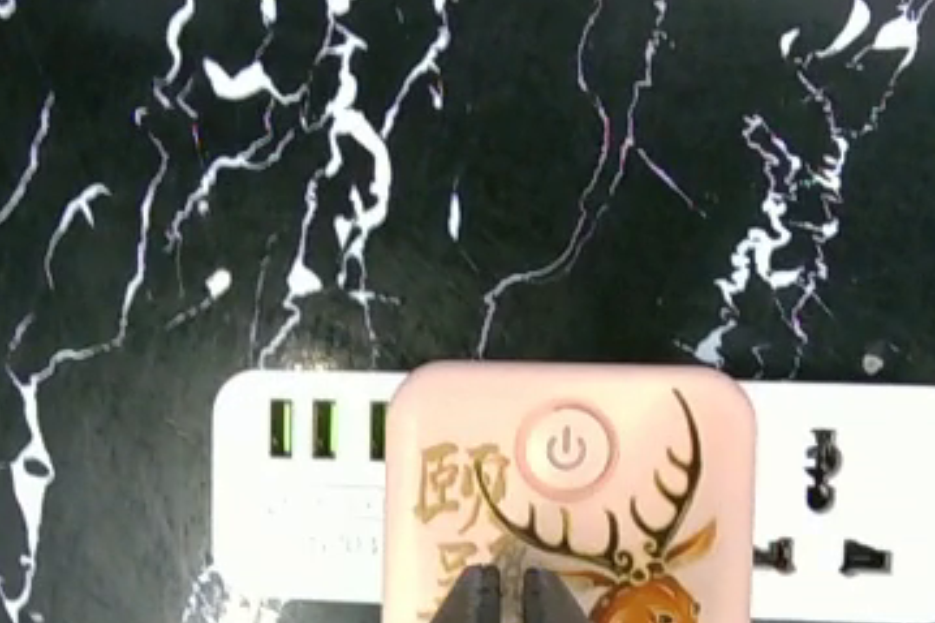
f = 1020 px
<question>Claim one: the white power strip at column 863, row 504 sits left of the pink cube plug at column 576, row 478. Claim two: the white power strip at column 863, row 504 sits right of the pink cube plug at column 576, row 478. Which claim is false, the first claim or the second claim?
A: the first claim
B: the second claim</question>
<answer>A</answer>
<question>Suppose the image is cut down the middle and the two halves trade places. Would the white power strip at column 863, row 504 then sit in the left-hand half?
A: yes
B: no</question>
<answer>A</answer>
